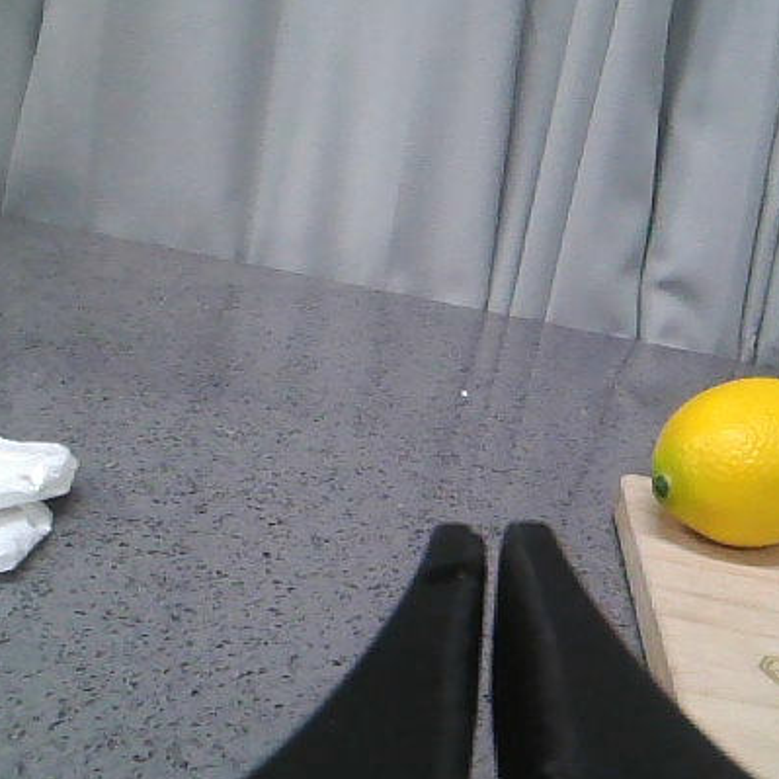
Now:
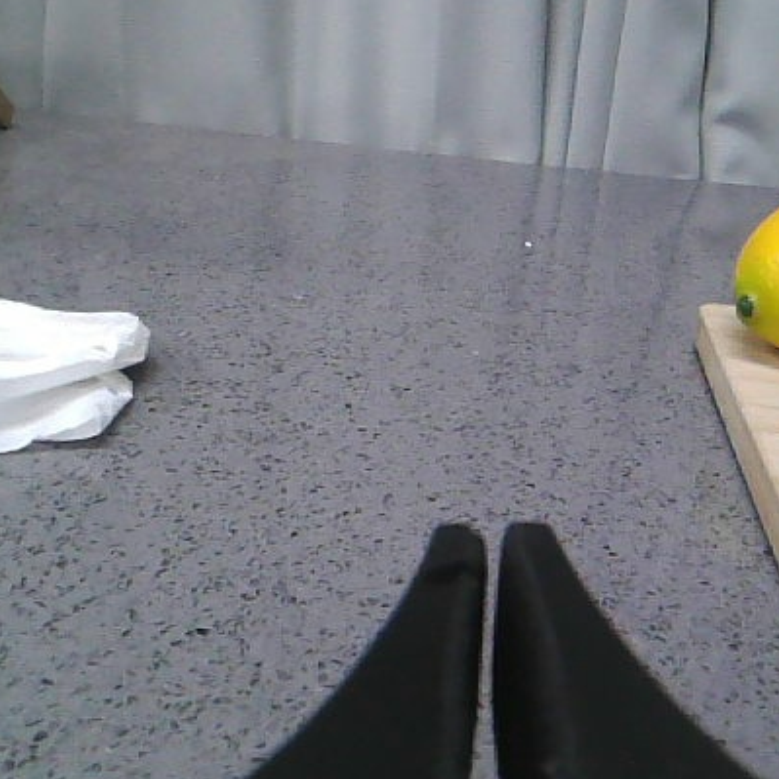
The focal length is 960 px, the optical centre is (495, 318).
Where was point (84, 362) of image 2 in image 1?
[8, 492]
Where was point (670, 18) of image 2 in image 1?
[618, 189]
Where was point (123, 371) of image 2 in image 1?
[46, 502]
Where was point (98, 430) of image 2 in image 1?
[12, 565]
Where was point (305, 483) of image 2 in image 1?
[213, 636]
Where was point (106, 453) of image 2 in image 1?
[16, 590]
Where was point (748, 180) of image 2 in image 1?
[681, 344]
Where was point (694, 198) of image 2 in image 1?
[628, 358]
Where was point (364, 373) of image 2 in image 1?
[286, 520]
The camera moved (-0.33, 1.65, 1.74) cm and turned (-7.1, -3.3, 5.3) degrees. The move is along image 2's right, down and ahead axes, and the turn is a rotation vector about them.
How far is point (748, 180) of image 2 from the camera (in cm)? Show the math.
Match in image 1: (681, 344)
Lens distortion: small
With the camera's turn undone = (681, 344) rotated by (7.1, 3.3, -5.3) degrees = (736, 204)
Disparity in y = 204 - 180 = 24 px
Pixels from centre = 204 - 318 = -114 px
Depth = (focal length × move down - pixels from centre × move ahead) / disparity = (960 × 1.65 - (-114) × 1.74) / 24 = (1584 - (-198.36)) / 24 = 1782.36 / 24 = 74.3 cm
